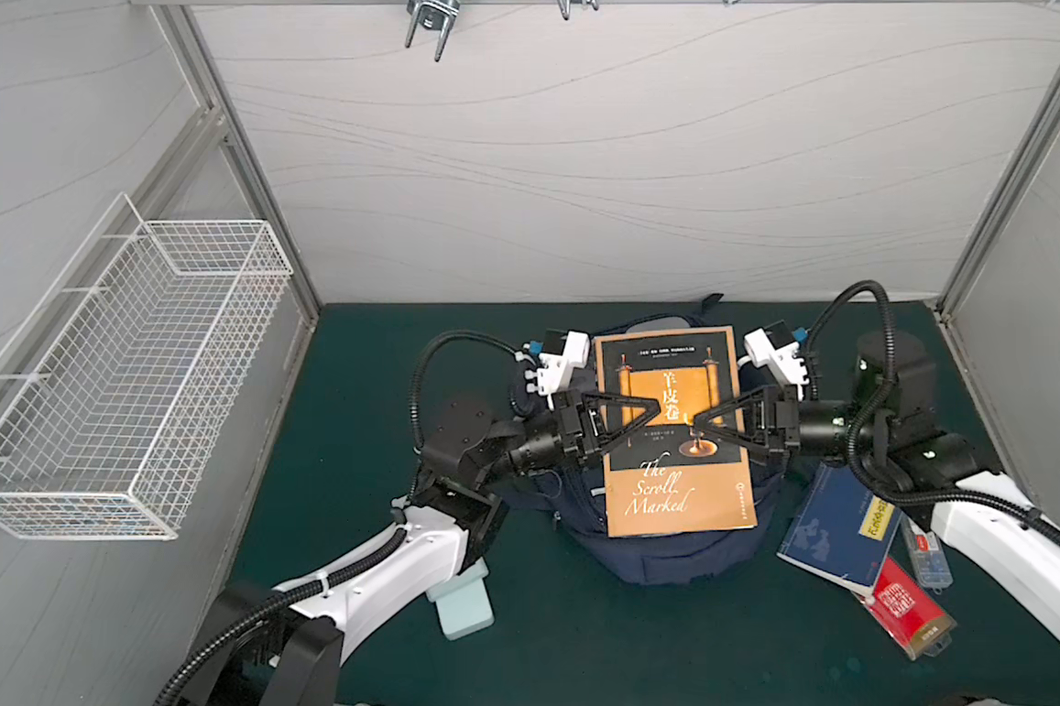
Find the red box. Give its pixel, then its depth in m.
(911, 614), 0.880 m
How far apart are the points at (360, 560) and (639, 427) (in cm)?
28.8
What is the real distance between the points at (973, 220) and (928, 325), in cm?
20.2
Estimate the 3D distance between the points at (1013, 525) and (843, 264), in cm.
77.3
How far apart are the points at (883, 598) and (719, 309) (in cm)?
58.4
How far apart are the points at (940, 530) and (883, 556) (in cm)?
36.3
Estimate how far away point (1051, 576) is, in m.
0.485
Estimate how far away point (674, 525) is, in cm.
65.6
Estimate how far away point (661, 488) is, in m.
0.663
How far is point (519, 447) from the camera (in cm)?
66.5
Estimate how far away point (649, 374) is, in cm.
69.7
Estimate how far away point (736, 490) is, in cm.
66.7
